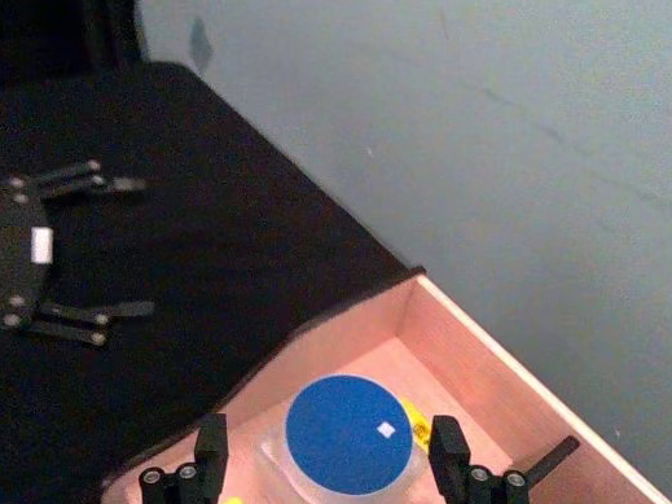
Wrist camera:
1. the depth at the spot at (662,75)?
0.262 metres
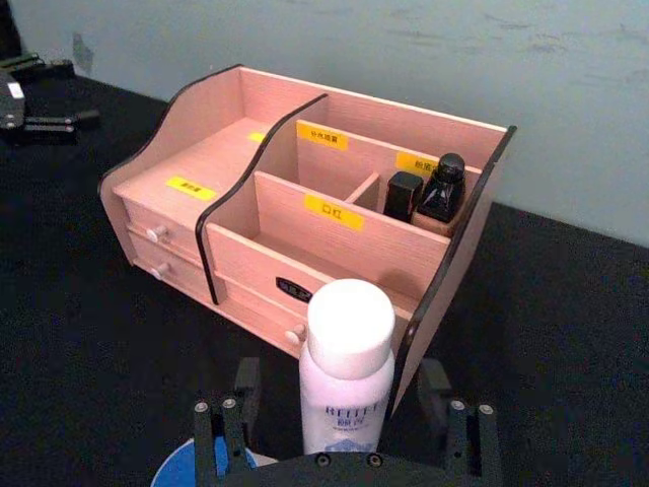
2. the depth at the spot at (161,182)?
0.341 metres
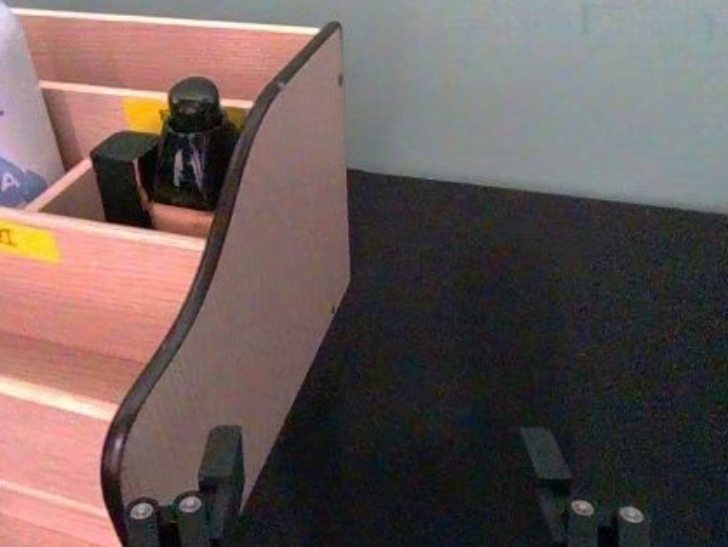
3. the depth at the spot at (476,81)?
0.403 metres
